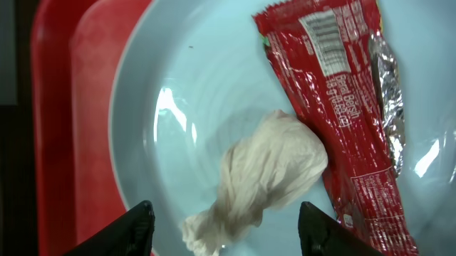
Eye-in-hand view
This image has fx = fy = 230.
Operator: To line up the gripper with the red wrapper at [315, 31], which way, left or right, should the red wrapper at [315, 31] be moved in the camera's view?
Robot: left
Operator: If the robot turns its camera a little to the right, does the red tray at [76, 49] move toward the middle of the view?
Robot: no
